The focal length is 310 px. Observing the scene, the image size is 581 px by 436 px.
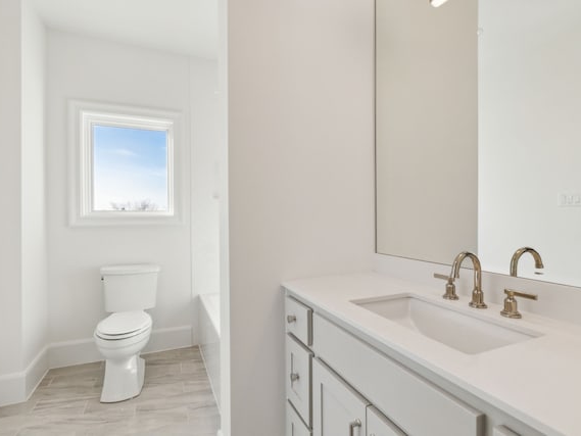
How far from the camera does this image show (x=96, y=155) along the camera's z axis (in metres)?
2.51

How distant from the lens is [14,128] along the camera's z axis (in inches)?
72.7

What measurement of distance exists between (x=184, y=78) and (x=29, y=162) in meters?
1.35

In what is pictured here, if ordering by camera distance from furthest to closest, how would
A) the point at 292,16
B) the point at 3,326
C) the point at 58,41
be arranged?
the point at 58,41
the point at 3,326
the point at 292,16

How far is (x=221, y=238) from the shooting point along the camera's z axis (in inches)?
54.7

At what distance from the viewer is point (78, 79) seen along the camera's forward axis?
2336 mm

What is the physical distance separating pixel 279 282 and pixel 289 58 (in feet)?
3.23

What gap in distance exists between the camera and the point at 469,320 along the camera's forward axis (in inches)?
38.1

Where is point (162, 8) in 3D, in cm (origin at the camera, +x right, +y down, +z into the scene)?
(-88, -143, 208)

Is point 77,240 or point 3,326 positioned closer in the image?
point 3,326

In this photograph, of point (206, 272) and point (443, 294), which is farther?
point (206, 272)

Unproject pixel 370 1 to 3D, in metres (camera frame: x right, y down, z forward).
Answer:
(0.39, -1.07, 1.53)

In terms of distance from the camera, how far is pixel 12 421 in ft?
5.54

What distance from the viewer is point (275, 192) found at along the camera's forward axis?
134 centimetres

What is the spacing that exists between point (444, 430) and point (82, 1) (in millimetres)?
2851

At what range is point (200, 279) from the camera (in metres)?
2.73

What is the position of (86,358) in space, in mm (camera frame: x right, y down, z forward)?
(-1614, 1112, 2371)

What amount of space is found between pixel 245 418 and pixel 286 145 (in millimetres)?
1171

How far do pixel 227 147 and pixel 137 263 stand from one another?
173 cm

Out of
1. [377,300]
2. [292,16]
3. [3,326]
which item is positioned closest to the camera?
[377,300]

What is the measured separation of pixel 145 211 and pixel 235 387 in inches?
73.3

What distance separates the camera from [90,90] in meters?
2.37
